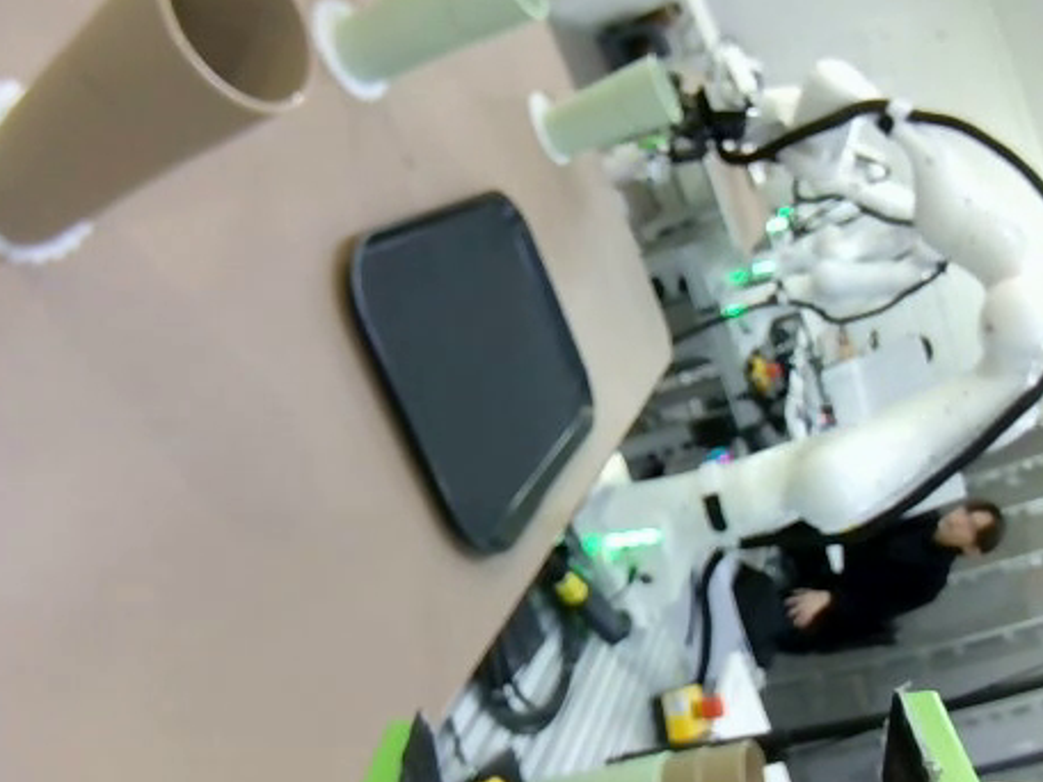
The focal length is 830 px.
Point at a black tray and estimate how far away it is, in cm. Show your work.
Pixel: (451, 302)
Edge pixels: (418, 218), (536, 505)
Size in pixels = √((536 − 418)² + (505 − 218)²) = 310 px
Real size ≈ 26.3 cm
Distance from the camera = focal length × real size / size in pixels = 830 × 26.3 / 310 = 70.4 cm
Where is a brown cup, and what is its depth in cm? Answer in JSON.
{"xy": [138, 76], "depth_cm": 24.3}
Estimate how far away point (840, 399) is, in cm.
275.0
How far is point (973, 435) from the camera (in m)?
0.975
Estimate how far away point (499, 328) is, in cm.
75.7
